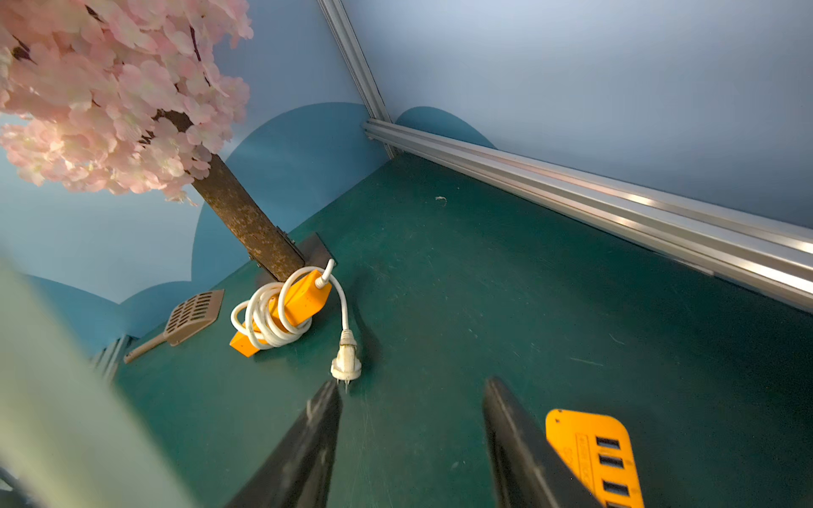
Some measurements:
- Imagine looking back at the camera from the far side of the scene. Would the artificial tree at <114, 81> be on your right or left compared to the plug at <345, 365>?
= right
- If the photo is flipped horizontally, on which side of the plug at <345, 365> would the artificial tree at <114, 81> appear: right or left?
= right
